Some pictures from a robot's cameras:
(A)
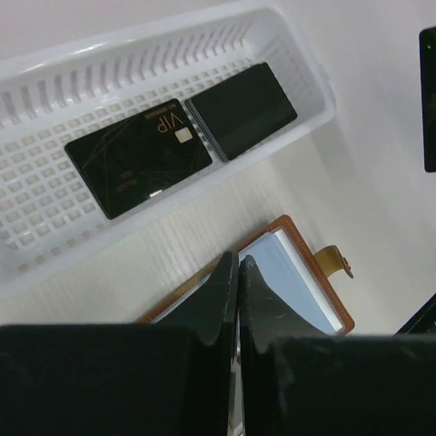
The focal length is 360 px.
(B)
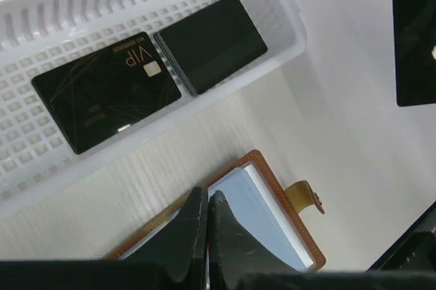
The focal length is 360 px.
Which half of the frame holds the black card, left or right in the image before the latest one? left
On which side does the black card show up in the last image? left
